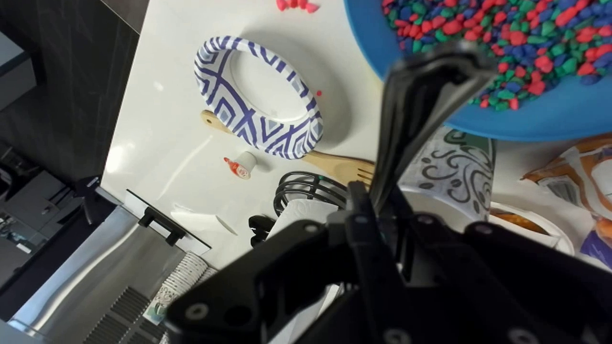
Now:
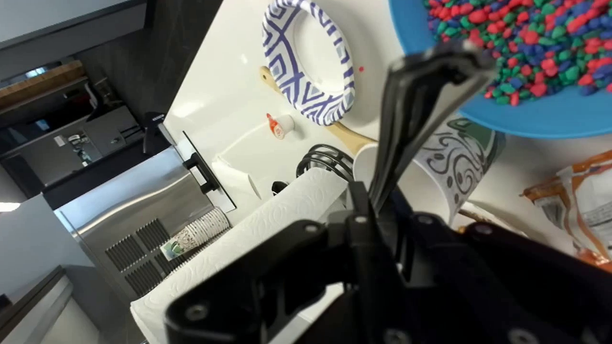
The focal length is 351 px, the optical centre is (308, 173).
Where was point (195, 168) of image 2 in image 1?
[154, 223]
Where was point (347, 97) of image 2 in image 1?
[316, 127]
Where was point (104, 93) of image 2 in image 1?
[15, 164]
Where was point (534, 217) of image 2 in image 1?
[538, 194]
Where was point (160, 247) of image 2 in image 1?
[143, 314]
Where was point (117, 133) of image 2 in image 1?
[45, 202]
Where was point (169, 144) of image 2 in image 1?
[114, 205]
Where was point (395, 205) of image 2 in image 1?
on the gripper
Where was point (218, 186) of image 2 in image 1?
[184, 233]
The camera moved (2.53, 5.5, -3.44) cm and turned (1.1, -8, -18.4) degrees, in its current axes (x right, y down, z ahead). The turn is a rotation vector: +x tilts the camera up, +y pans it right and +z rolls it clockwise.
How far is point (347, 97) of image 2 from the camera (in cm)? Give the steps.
Same point in image 1: (316, 127)
Lens distortion: small
Without the rotation = (316, 127) rotated by (-1.1, 8, 18.4) degrees = (378, 146)
Disparity in y = 146 − 97 = 49 px
Pixels from centre = 146 − 173 = -27 px
Depth = (focal length × move down − pixels from centre × move ahead) / disparity = (351 × 5.5 − (-27) × (-3.44)) / 49 = (1930.5 − 92.88) / 49 = 1837.62 / 49 = 37.5 cm
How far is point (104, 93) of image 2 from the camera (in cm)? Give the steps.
Same point in image 1: (15, 164)
Lens distortion: small
Without the rotation = (15, 164) rotated by (-1.1, 8, 18.4) degrees = (104, 95)
Disparity in y = 95 − 93 = 2 px, too small to triangulate
Estimated depth ≈ 553.5 cm
